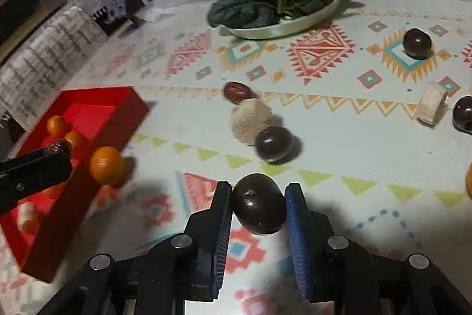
Q: If someone dragged the dark round plum at pixel <258, 200> to the tangerine at pixel <106, 164>, would that drag bring the object closer to the camera or farther from it?
A: farther
Q: If the red tray at pixel <67, 208> stays put, which way does the dark round plum at pixel <258, 200> go to reach it, right or left?
A: left
Q: Is the dark round plum at pixel <258, 200> under 0.01 metres wide? Yes or no?
A: no
Q: The red tray at pixel <67, 208> is the target. Does the dark round plum at pixel <258, 200> need to go farther from the camera or closer to it to reach it? Answer with one word.
A: farther
